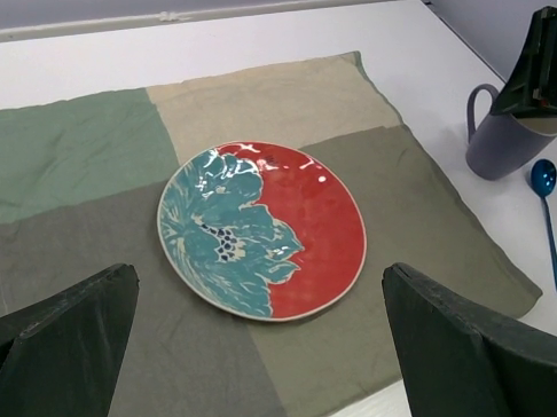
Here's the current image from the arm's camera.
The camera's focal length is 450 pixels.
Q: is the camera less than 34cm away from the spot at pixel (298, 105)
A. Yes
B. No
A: B
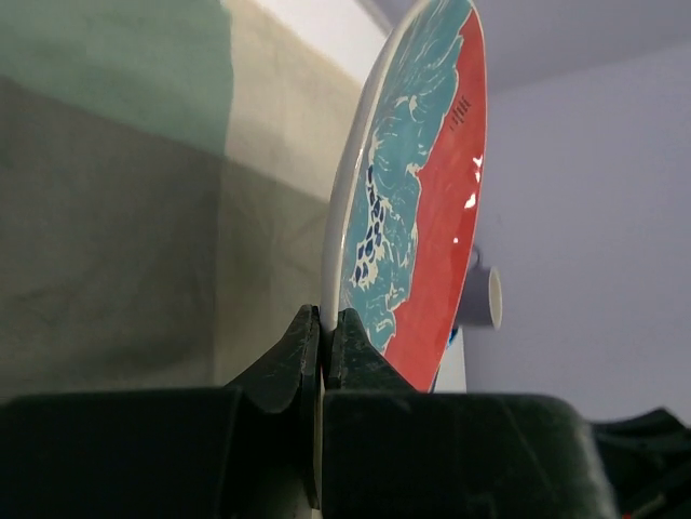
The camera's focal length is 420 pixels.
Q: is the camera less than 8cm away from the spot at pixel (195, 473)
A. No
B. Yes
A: B
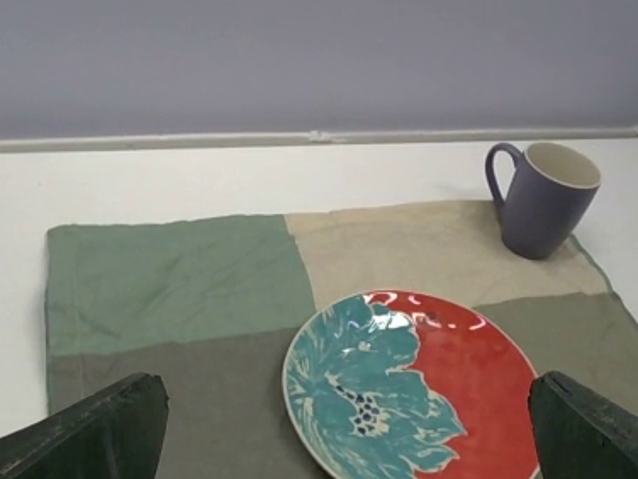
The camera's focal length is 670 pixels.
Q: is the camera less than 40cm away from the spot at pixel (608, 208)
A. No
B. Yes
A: A
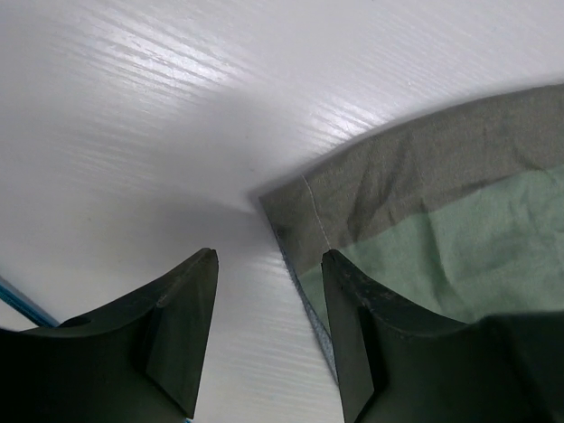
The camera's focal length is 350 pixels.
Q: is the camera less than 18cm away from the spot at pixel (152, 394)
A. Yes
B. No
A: A
